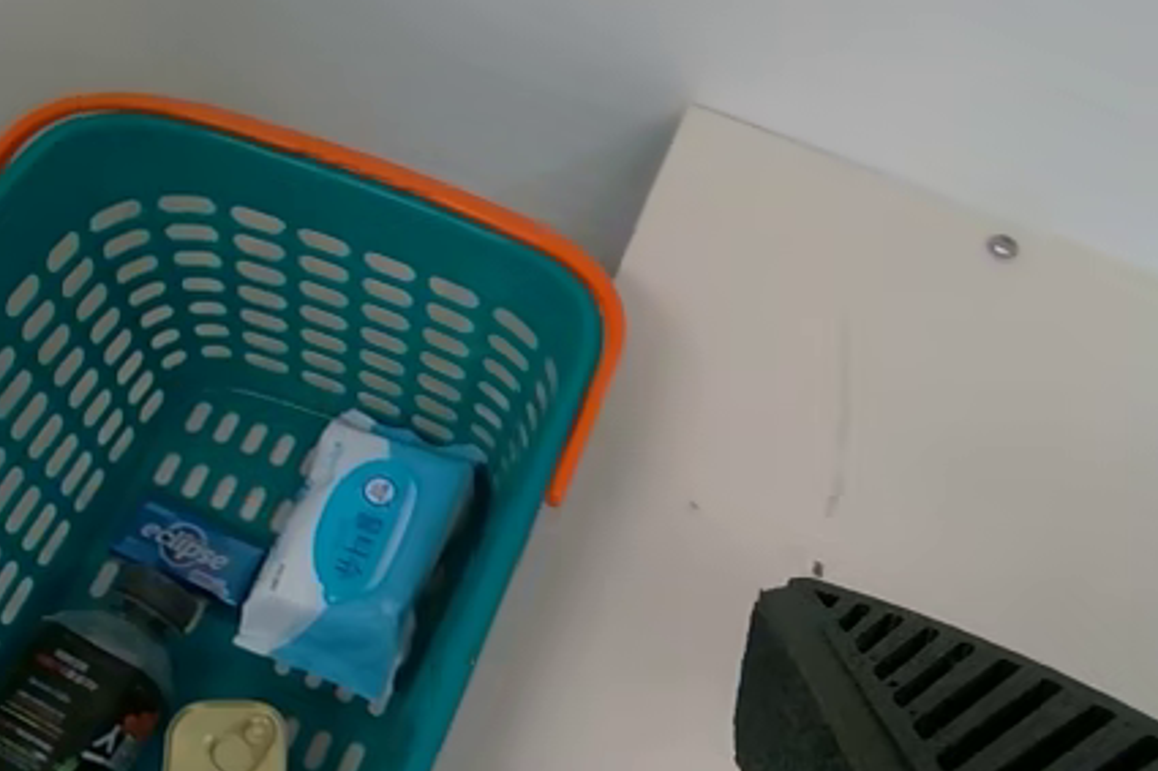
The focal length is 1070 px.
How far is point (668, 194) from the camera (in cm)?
52.2
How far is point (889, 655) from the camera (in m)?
0.10
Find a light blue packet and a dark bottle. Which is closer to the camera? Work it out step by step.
Light blue packet: at (380, 508), depth: about 54.2 cm
Dark bottle: at (69, 723), depth: about 47.5 cm
Comparison: 47.5 < 54.2
Answer: dark bottle
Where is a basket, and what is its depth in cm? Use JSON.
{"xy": [162, 287], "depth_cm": 54.5}
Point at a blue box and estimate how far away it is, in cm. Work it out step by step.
Pixel: (173, 540)
Endpoints: (132, 523), (253, 579)
Span in pixels = sqrt((253 - 132)^2 + (579 - 523)^2) = 133 px
Real span: about 7.3 cm
Depth = focal length * real span / span in pixels = 1070 * 7.3 / 133 = 58.7 cm
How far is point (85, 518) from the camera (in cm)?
56.3
